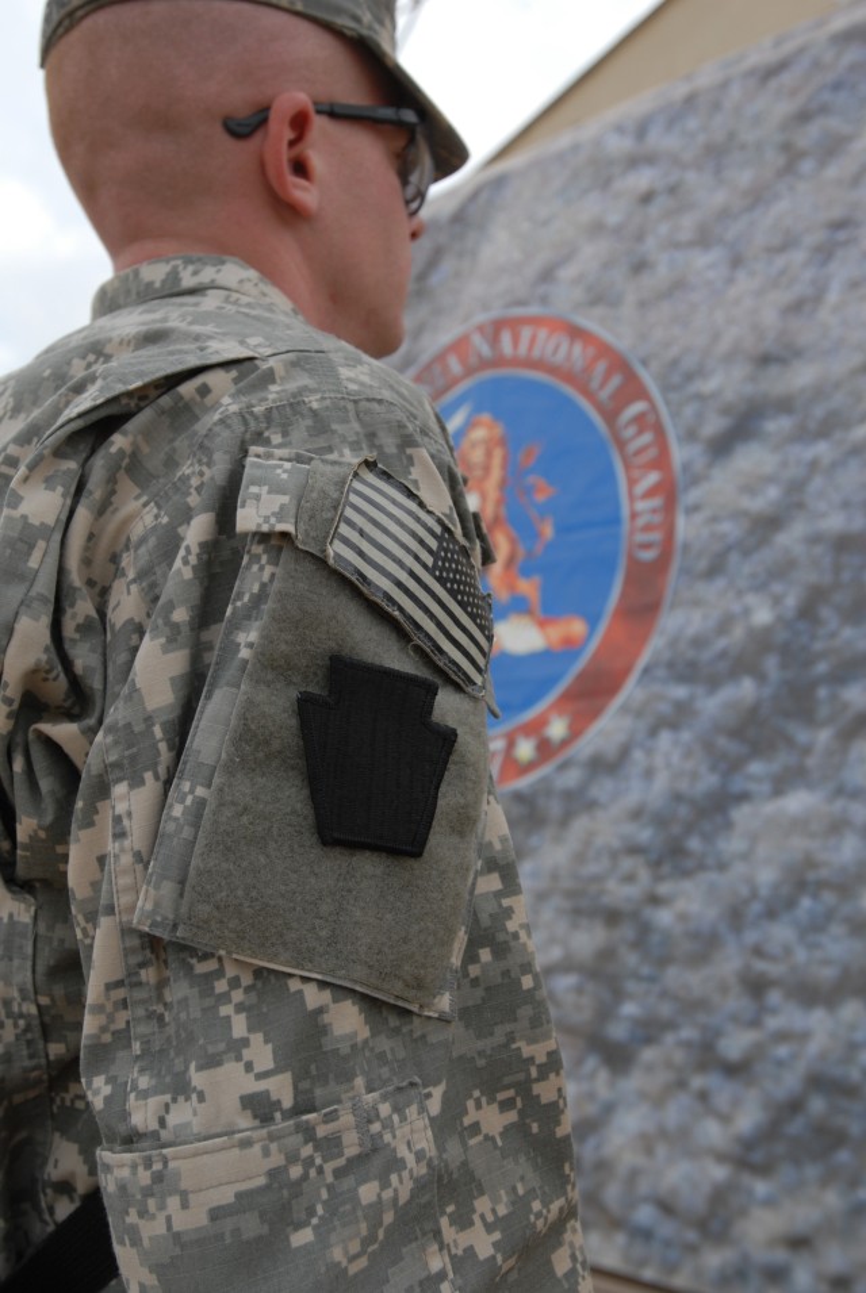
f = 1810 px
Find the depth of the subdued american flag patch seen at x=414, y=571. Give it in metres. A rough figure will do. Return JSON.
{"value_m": 0.61}
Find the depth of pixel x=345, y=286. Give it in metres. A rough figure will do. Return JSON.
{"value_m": 0.75}
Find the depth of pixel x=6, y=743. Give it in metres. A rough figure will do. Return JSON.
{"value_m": 0.62}
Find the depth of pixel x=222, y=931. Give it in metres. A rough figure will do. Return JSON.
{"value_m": 0.58}
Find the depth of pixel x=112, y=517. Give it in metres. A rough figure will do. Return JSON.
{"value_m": 0.63}
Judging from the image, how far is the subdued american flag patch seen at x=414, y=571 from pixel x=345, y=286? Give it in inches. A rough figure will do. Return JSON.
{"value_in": 7}
